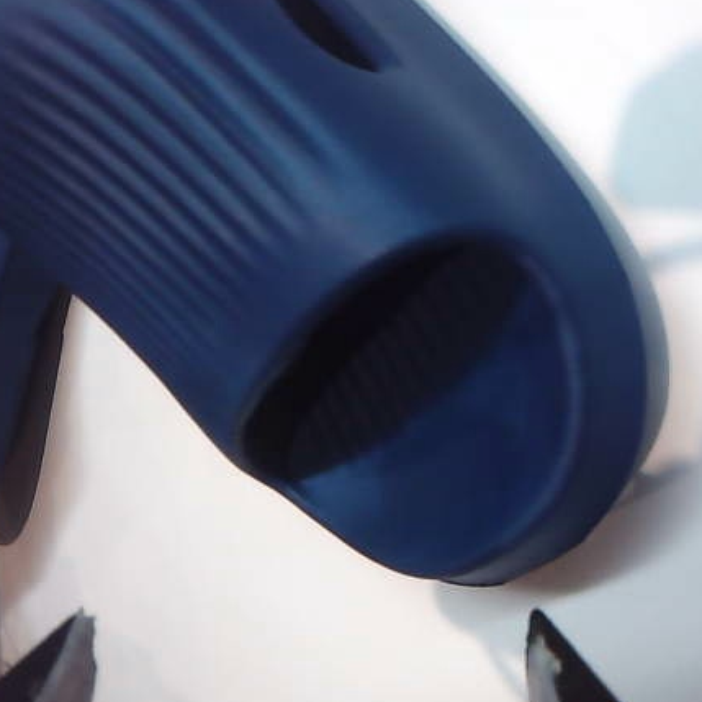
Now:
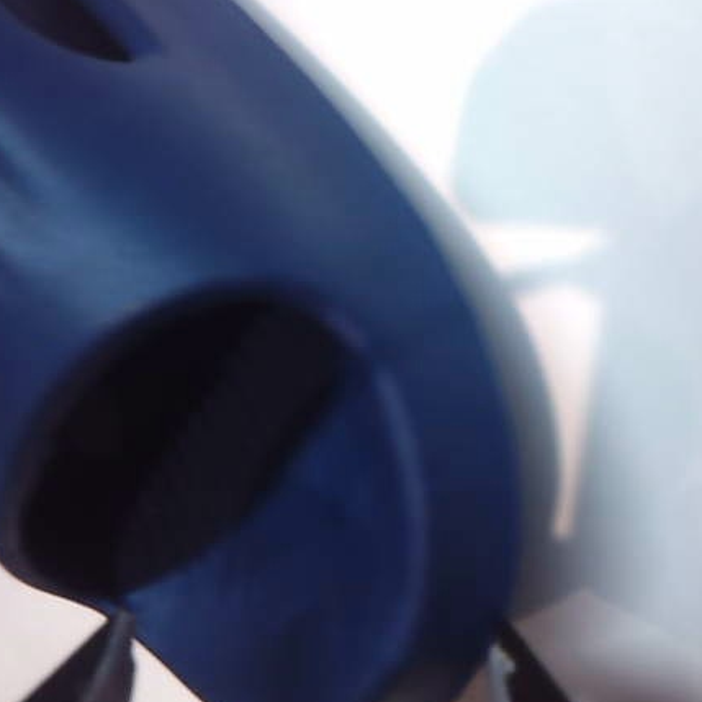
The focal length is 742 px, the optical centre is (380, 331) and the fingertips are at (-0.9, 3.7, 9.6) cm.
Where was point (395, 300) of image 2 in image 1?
[568, 260]
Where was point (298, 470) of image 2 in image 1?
[464, 386]
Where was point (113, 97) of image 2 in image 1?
[373, 97]
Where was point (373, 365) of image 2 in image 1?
[553, 299]
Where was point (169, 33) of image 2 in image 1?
[402, 51]
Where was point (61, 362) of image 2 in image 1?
[333, 283]
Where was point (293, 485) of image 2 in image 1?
[457, 397]
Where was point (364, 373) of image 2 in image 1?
[544, 305]
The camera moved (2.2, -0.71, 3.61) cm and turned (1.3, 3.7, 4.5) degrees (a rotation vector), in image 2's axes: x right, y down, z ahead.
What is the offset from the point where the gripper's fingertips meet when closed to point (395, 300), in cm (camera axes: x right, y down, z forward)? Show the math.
In image 1: (568, 260)
Lens distortion: small
Corrected for the turn = (568, 260) rotated by (-1.3, -3.7, -4.5) degrees = (512, 265)
Disparity in x = 512 - 395 = 117 px
Pixels from centre = 512 - 380 = 132 px
Depth = (focal length · move right - pixels from centre · move ahead) / disparity = (742 · 2.2 - 132 · 3.61) / 117 = (1632.4 - 476.52) / 117 = 1155.88 / 117 = 9.9 cm
Right of the camera = (x - centre x) · depth / focal length = (395 - 380) · 9.9 / 742 = 0.2 cm
Down from the camera = (y - centre y) · depth / focal length = (300 - 331) · 9.9 / 742 = -0.4 cm
Offset = (right, down, depth) - fingertips = (0.2, -0.4, 9.9) - (-0.9, 3.7, 9.6) = (1.1, -4.1, 0.3) cm
Between the fingers? no
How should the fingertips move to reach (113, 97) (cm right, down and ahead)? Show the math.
In image 1: (373, 97)
Lens distortion: small
Corrected for the turn = (373, 97) rotated by (-1.3, -3.7, -4.5) degrees = (308, 118)
Disparity in x = 308 - 113 = 195 px
Pixels from centre = 308 - 380 = -72 px
Depth = (focal length · move right - pixels from centre · move ahead) / disparity = (742 · 2.2 - (-72) · 3.61) / 195 = (1632.4 - (-259.92)) / 195 = 1892.32 / 195 = 9.7 cm
Right of the camera = (x - centre x) · depth / focal length = (113 - 380) · 9.7 / 742 = -3.5 cm
Down from the camera = (y - centre y) · depth / focal length = (97 - 331) · 9.7 / 742 = -3.1 cm
Offset = (right, down, depth) - fingertips = (-3.5, -3.1, 9.7) - (-0.9, 3.7, 9.6) = (-2.6, -6.8, 0.1) cm
Between the fingers? no
